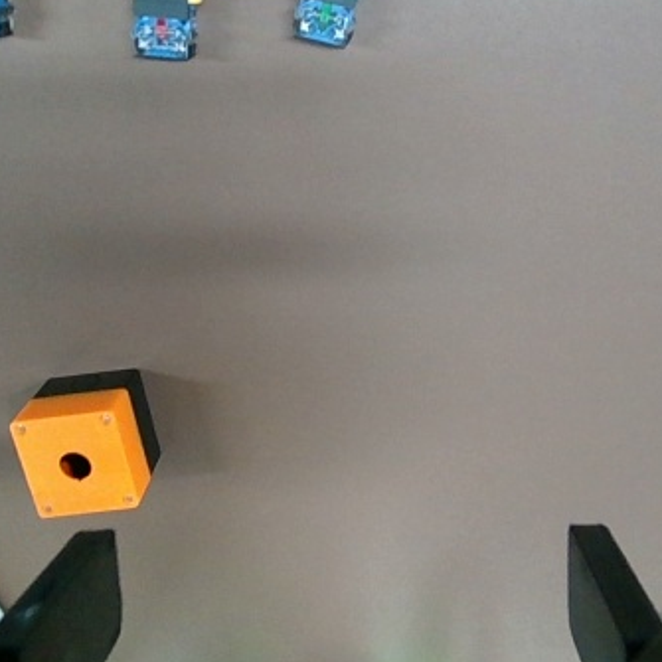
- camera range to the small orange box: 51.3 centimetres
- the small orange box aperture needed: 9.4 centimetres
